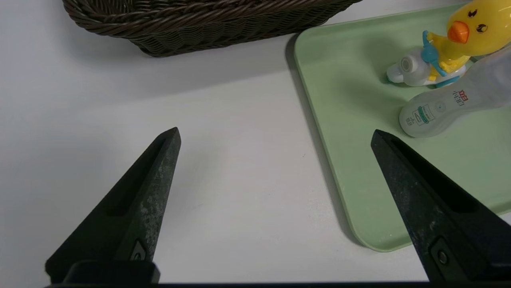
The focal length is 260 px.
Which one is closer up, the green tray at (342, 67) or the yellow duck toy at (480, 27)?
The yellow duck toy
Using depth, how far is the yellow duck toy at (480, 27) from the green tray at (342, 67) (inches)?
5.1 inches
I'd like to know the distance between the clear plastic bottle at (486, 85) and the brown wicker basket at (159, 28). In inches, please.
10.4 inches
